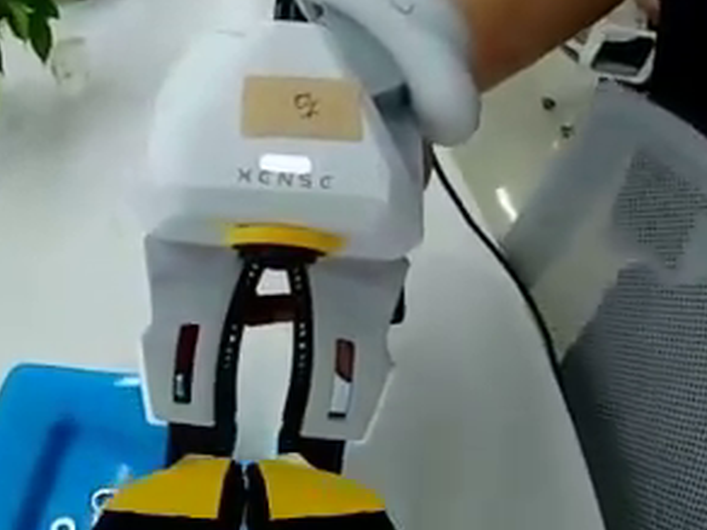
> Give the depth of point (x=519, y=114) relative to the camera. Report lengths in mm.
About 2355 millimetres
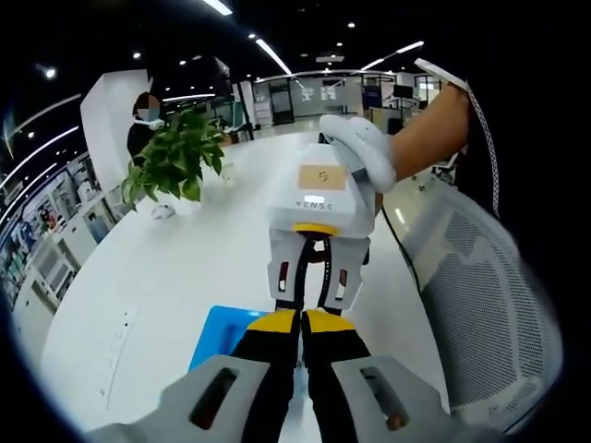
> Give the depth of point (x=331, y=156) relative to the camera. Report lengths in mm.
About 108 millimetres
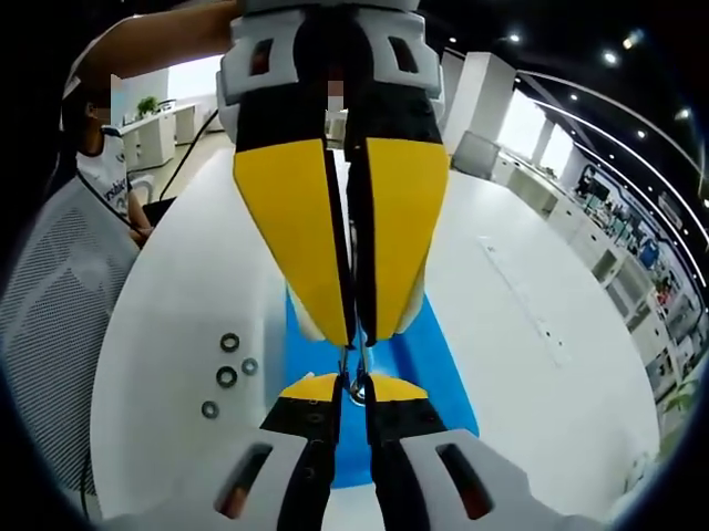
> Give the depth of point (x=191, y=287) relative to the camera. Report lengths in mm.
About 215 millimetres
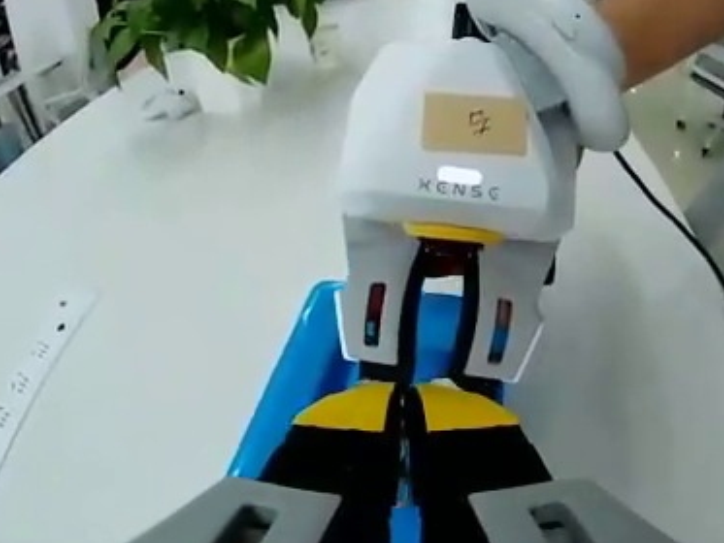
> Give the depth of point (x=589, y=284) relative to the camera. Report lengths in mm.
About 291 millimetres
